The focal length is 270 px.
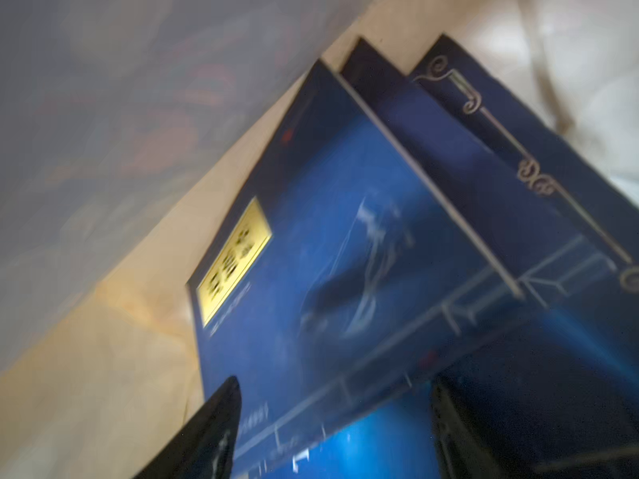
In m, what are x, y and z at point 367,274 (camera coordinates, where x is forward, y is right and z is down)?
(0.105, 0.019, 0.013)

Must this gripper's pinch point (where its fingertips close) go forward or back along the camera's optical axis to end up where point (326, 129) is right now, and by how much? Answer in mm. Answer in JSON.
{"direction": "forward", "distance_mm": 36}

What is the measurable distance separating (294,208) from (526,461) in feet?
0.41

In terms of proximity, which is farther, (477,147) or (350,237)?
(350,237)

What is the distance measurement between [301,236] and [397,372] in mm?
72

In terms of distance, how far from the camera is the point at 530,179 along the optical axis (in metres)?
0.08

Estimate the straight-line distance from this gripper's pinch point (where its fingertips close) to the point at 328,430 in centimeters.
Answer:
2.6

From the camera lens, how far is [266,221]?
158 millimetres

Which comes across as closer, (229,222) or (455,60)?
(455,60)

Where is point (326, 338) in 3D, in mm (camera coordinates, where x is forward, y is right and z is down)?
(115, 3, 40)

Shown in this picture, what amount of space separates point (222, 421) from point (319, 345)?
48 millimetres

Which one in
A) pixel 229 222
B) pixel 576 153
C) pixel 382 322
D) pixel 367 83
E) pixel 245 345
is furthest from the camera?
pixel 229 222

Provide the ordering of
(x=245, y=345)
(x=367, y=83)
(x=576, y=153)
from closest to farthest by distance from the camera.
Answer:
(x=576, y=153) < (x=367, y=83) < (x=245, y=345)

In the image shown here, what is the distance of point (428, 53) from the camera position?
10.9cm

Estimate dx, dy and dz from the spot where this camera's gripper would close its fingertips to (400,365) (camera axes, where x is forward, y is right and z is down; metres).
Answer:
(-0.004, 0.021, -0.009)

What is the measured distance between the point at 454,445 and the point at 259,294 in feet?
0.36

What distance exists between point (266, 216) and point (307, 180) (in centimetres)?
3.6

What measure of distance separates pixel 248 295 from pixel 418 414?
107mm

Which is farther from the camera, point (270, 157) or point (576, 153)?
point (270, 157)

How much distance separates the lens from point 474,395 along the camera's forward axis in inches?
3.23

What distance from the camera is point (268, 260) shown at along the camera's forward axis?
15.2cm

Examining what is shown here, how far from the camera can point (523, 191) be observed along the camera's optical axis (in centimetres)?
7.7

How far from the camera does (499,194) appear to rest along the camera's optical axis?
0.08m

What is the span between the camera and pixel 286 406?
12.6 cm

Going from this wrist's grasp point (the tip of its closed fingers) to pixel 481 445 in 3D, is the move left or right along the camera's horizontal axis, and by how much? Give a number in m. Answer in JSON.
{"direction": "right", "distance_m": 0.033}

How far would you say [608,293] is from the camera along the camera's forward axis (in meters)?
0.06

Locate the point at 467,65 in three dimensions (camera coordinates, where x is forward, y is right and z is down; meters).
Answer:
(0.095, 0.055, -0.060)
